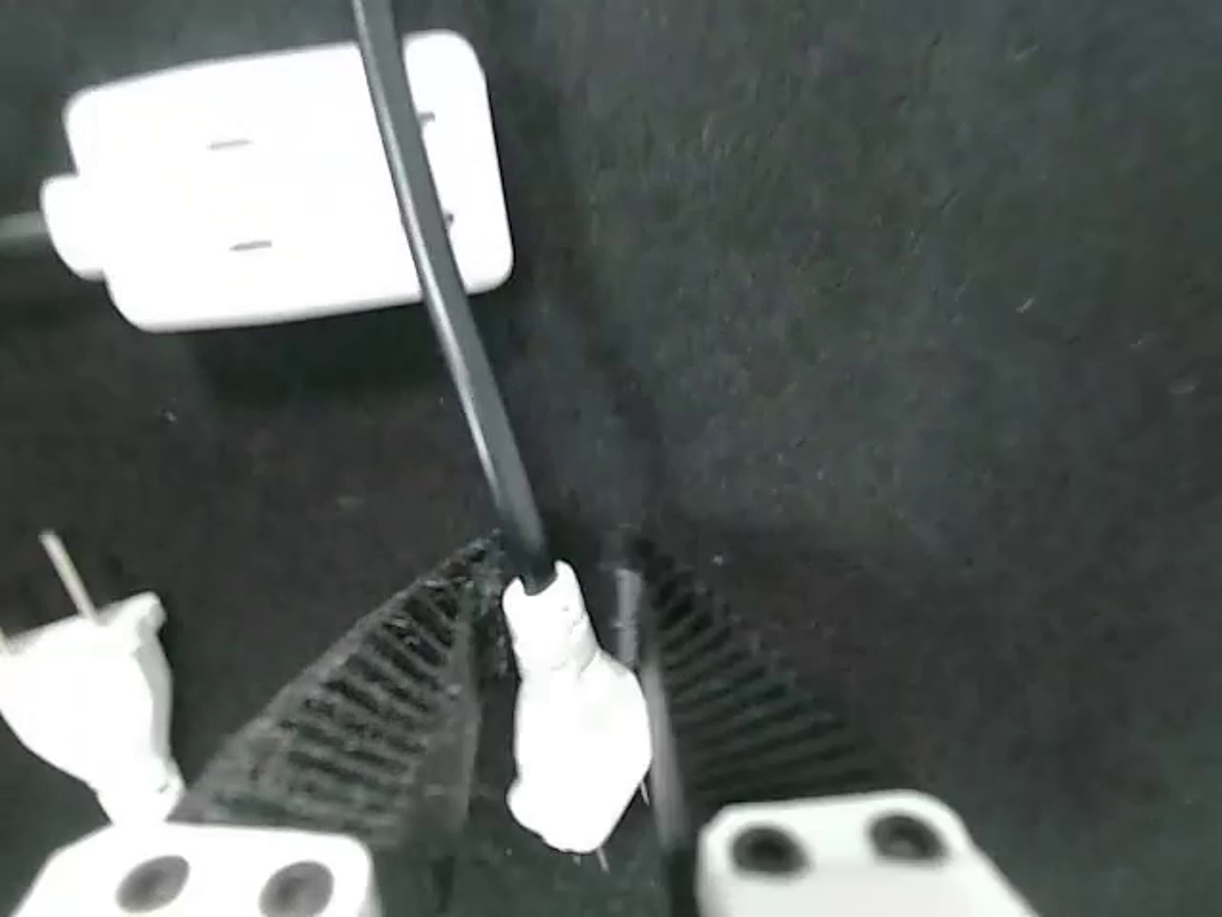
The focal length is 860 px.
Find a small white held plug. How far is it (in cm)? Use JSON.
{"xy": [568, 736], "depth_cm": 11.6}
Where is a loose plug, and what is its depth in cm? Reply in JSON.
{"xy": [86, 698], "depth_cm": 13.0}
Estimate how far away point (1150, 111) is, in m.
0.12
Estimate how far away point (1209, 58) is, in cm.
11.7
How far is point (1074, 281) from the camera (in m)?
0.12
